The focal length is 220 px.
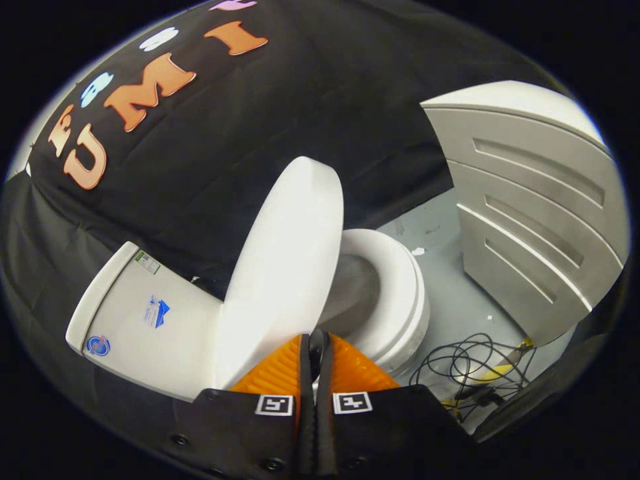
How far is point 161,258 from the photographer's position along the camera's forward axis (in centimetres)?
109.4

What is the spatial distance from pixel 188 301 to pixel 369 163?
1.06 metres

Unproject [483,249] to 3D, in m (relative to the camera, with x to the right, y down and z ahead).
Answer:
(0.420, 0.026, 0.429)

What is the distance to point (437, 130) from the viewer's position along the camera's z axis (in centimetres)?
31.5

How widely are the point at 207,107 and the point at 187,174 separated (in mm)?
383

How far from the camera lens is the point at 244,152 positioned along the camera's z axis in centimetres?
85.4

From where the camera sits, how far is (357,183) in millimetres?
1102

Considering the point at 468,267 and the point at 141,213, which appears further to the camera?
the point at 141,213

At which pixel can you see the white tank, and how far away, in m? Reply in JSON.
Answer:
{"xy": [147, 320], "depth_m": 0.318}

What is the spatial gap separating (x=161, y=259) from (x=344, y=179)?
4.092 ft

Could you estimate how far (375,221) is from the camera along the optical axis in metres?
1.26

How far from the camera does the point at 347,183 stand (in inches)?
43.03

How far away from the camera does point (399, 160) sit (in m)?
1.07

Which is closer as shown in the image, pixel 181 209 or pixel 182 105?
pixel 182 105

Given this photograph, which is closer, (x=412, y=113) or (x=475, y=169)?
(x=475, y=169)

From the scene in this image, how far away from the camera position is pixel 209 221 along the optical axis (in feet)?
3.35

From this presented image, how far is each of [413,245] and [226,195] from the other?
948 millimetres

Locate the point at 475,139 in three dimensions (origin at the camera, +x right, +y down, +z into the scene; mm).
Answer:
(254, -188, 239)

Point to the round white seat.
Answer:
[397,293]
